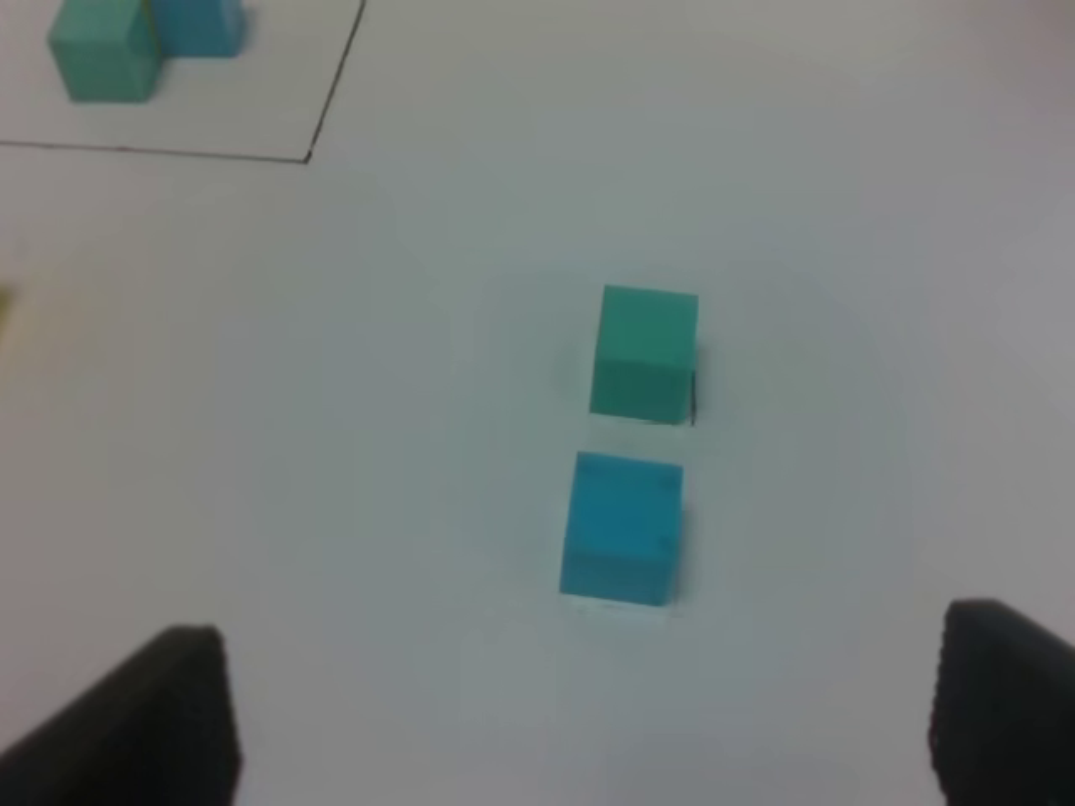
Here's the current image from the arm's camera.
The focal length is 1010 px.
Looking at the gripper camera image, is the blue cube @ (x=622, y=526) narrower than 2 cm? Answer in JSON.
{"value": false}
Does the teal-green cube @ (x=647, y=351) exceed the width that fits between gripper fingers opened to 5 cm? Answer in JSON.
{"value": false}
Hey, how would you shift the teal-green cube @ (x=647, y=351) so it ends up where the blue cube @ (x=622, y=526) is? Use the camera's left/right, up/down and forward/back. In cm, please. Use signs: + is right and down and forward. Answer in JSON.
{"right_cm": -1.3, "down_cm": 6.5, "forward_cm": -3.7}
